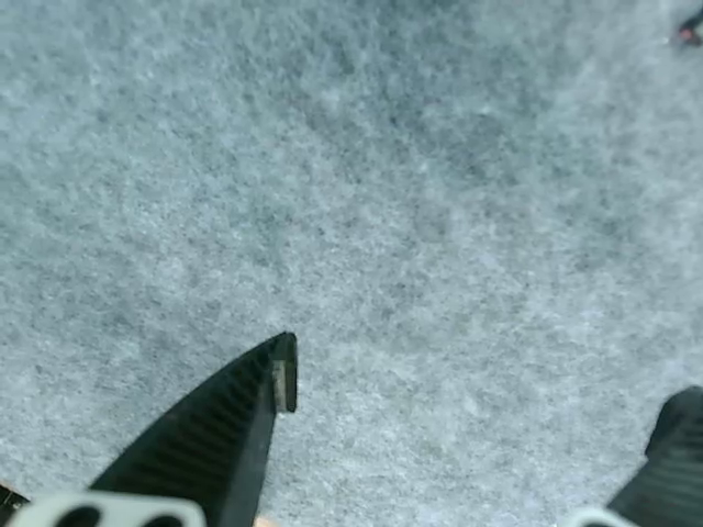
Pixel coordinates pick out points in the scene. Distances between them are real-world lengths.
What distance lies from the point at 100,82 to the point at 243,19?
0.038 meters

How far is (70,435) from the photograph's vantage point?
17.0 cm

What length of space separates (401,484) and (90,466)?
110mm

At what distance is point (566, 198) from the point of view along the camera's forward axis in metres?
0.124

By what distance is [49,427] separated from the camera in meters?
0.169

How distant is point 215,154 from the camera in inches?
4.95

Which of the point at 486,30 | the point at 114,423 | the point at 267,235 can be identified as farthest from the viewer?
the point at 114,423

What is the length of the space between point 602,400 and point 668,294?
4.1 centimetres

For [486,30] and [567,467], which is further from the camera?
[567,467]

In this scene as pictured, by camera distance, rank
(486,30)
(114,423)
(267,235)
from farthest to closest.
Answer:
(114,423) → (267,235) → (486,30)

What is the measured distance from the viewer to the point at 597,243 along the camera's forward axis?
0.130 m

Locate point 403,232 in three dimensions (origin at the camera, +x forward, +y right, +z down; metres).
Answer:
(0.132, 0.016, -0.007)

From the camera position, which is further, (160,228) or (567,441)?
(567,441)

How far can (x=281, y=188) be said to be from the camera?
5.07 inches

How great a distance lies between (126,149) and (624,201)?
0.125 meters

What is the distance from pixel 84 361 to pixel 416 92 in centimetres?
12.8

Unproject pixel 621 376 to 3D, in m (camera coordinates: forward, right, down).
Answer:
(0.152, 0.084, 0.035)

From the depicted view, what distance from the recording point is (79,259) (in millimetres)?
141

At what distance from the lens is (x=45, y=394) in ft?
0.535

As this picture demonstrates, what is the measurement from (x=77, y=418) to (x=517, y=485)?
6.05 inches

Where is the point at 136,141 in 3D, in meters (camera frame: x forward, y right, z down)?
(0.125, -0.052, -0.030)

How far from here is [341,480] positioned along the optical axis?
17.8cm

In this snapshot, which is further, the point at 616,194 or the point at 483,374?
the point at 483,374
